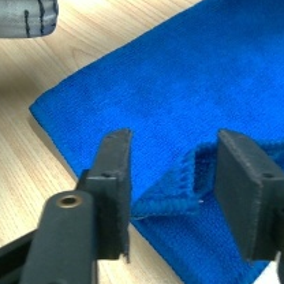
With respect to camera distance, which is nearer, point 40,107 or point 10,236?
point 10,236

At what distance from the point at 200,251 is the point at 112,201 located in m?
0.08

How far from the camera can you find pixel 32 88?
0.21m

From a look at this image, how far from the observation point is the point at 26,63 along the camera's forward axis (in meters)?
0.22

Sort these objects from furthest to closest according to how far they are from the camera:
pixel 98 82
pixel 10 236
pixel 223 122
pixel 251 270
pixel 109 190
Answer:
pixel 98 82 > pixel 223 122 > pixel 10 236 > pixel 251 270 > pixel 109 190

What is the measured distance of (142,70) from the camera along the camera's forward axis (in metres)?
0.20

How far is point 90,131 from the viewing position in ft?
0.58

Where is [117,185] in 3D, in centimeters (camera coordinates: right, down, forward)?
(-0.6, 1.0, 7.2)

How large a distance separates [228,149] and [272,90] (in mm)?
114

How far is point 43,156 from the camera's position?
0.17 metres

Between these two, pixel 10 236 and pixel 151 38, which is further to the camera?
pixel 151 38

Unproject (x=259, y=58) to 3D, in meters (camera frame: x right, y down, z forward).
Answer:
(0.079, -0.056, 0.195)

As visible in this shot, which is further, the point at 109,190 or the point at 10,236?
the point at 10,236

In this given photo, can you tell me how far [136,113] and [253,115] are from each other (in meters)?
0.07

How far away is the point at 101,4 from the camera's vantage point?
9.97 inches

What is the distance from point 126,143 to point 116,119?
0.09 meters

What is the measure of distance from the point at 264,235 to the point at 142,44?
170mm

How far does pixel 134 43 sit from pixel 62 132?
8.7 centimetres

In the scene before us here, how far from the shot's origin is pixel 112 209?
0.07 metres

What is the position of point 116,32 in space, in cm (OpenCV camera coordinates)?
(-2.0, -8.6, 23.0)

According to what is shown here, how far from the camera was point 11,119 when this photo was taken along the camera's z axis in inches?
7.56

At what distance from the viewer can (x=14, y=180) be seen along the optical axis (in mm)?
167

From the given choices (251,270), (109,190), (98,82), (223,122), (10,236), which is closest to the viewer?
(109,190)
